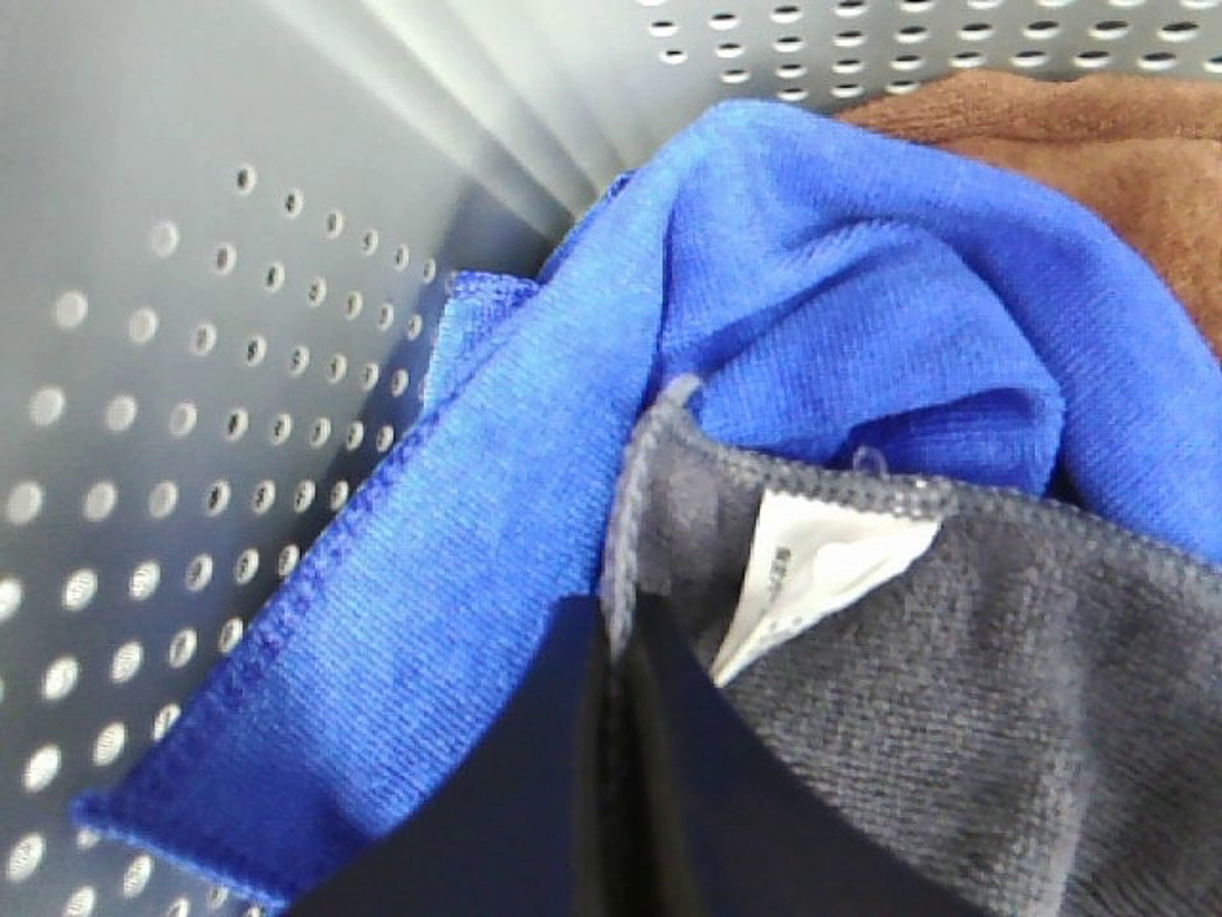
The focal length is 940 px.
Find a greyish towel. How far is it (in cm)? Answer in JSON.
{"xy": [955, 690], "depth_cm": 12.4}
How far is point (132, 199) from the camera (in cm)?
9.9
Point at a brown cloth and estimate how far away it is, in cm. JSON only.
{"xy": [1108, 155], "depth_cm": 16.6}
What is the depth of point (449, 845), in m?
0.07
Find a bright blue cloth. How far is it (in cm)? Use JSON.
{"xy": [764, 325], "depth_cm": 14.5}
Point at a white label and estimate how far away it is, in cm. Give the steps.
Location: (812, 575)
Endpoints: (761, 497), (834, 611)
Span in pixels = sqrt((834 - 761)^2 + (611 - 497)^2) = 135 px
Physical span ≈ 1.8 cm
Depth = focal length * physical span / span in pixels = 940 * 1.8 / 135 = 12.5 cm
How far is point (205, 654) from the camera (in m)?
0.13
